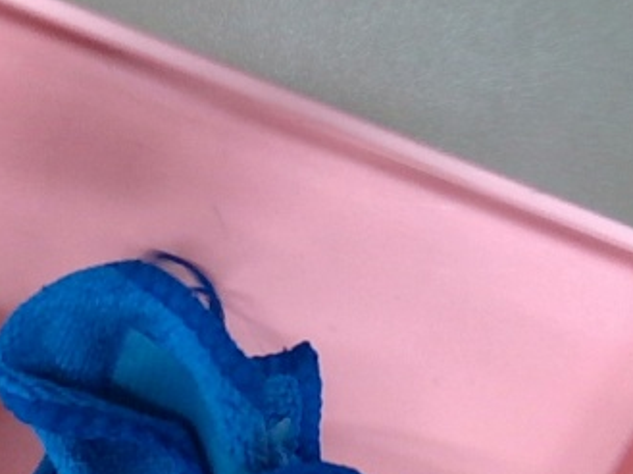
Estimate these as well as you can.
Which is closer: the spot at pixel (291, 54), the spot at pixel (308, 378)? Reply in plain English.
Between the spot at pixel (291, 54) and the spot at pixel (308, 378), the one more in the foreground is the spot at pixel (308, 378).
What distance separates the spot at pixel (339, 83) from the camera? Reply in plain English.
Relative to the camera, the spot at pixel (339, 83) sits at a depth of 24.8 cm.
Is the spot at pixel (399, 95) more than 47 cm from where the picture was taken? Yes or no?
no
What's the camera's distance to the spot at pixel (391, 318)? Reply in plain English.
Judging by eye, the spot at pixel (391, 318) is 26.5 cm from the camera.
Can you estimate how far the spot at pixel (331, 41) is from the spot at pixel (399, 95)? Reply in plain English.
The segment joining the spot at pixel (399, 95) and the spot at pixel (331, 41) has a length of 2.8 cm.
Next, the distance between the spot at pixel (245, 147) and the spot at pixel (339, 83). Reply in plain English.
As the crow flies, the spot at pixel (245, 147) to the spot at pixel (339, 83) is 3.7 cm.
